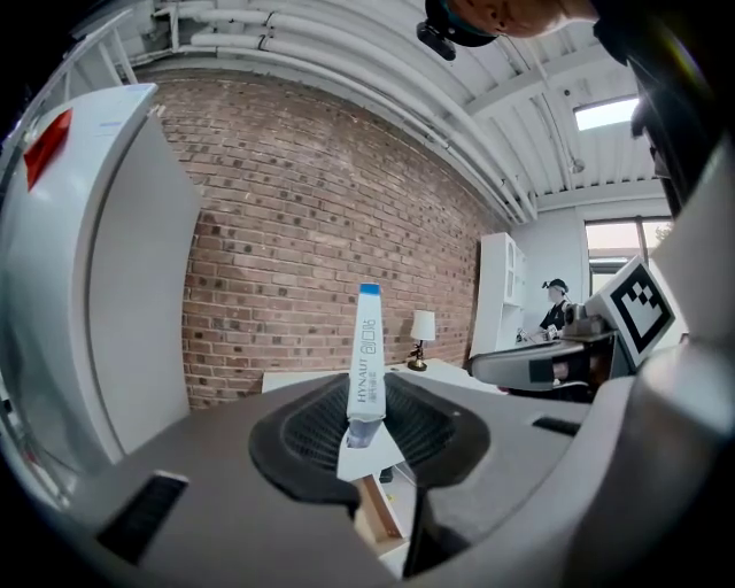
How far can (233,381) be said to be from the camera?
66.5cm

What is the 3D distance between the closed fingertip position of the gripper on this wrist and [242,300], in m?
0.809

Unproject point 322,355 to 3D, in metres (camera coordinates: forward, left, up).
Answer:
(0.885, 0.233, -0.335)

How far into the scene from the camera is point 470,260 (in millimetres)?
1544

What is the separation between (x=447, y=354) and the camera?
142.9cm

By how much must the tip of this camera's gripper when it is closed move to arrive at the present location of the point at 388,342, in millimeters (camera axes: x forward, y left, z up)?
(984, -140, -270)

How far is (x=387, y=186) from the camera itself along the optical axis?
104.1 cm

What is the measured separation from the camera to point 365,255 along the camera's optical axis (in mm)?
987

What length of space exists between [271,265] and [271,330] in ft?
0.997

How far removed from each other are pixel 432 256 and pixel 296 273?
3.197 ft

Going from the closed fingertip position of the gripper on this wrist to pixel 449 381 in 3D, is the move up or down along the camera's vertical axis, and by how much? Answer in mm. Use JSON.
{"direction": "down", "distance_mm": 463}

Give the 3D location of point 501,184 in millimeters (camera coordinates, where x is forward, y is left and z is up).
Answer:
(1402, -1450, 1165)

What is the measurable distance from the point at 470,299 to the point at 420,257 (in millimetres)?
799

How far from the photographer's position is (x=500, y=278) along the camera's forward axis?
1356mm

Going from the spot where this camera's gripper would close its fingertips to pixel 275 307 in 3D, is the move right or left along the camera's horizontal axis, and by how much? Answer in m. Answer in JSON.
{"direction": "left", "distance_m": 0.434}

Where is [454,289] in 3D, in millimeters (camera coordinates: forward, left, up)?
(1422, -771, 25)

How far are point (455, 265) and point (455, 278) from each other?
0.366 ft

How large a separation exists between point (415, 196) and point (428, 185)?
9.22 inches

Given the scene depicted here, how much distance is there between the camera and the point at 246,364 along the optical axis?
2.294 feet

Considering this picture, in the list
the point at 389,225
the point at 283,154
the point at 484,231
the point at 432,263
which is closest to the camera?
the point at 283,154

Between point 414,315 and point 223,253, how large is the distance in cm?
116.7

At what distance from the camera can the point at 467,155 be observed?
118.8 cm

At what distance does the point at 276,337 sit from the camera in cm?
76.9

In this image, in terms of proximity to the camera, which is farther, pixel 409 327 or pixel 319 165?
pixel 409 327

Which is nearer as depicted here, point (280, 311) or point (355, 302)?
point (280, 311)

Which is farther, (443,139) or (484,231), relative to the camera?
(484,231)

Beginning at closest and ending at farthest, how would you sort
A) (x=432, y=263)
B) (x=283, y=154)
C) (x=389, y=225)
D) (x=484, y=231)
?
(x=283, y=154) → (x=389, y=225) → (x=432, y=263) → (x=484, y=231)
